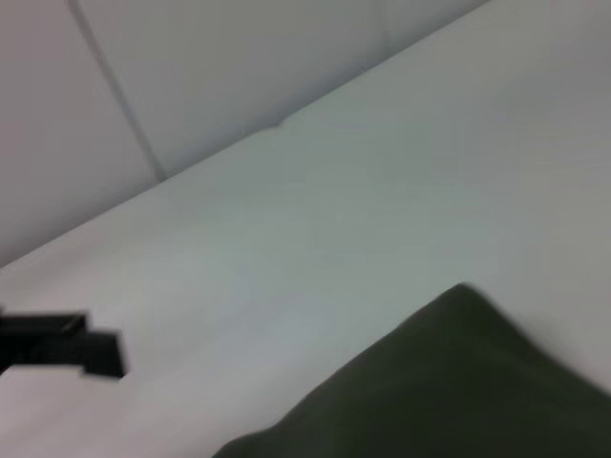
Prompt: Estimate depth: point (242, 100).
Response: About 0.756 m

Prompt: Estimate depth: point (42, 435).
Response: About 0.391 m

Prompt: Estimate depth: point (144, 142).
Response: About 0.705 m

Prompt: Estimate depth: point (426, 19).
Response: About 0.875 m

